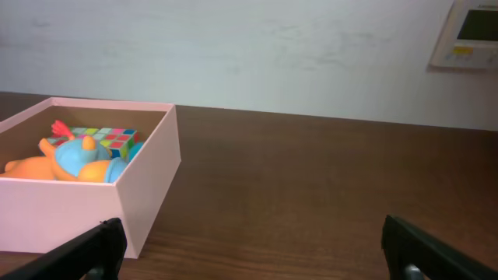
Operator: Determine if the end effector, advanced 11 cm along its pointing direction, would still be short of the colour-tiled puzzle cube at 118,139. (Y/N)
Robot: Y
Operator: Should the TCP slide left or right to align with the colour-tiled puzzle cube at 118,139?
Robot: Relative to the gripper, the colour-tiled puzzle cube at 118,139 is on the left.
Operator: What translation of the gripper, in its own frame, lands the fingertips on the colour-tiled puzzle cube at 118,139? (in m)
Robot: Measured from the fingertips in the tool frame, the colour-tiled puzzle cube at 118,139 lies 0.185 m left, 0.079 m down and 0.254 m forward.
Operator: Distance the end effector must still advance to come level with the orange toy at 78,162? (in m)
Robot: The axial distance from the jaws to the orange toy at 78,162 is 0.164 m.
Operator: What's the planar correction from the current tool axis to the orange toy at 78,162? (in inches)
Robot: The in-plane displacement from the gripper axis to the orange toy at 78,162 amounts to 7.2 in left and 2.6 in down.
